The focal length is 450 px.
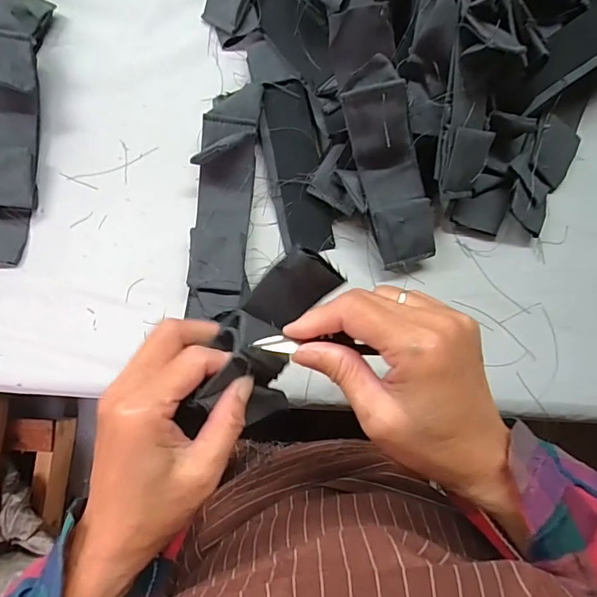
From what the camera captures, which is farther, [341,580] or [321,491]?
[321,491]

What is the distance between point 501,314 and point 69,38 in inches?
18.90

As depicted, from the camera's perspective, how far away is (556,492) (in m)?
0.225

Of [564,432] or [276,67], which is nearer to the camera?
[276,67]

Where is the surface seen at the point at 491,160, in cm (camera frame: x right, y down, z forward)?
(16.6, -11.9, 38.5)

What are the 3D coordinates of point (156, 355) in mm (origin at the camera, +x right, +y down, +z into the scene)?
(-77, 31, 243)

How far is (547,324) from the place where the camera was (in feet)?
1.252

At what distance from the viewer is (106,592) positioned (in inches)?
8.66

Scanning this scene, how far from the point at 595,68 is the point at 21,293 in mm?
518

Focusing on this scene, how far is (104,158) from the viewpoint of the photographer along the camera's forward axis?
41.0cm

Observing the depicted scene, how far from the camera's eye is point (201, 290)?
37.7 centimetres

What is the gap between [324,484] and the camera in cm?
34.3

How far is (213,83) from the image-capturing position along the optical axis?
421 millimetres

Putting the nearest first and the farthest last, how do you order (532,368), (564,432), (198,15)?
1. (532,368)
2. (198,15)
3. (564,432)

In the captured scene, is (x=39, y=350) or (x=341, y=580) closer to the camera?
(x=341, y=580)

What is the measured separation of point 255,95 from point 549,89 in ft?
0.802

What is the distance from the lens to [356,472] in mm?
351

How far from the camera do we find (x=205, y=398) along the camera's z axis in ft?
0.804

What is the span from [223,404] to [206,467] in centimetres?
3.4

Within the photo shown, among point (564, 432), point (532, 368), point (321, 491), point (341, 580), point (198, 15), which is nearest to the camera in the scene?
point (341, 580)

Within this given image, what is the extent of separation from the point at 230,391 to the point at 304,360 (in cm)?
5.0

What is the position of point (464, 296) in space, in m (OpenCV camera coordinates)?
(0.144, -0.002, 0.389)

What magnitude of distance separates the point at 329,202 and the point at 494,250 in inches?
5.96
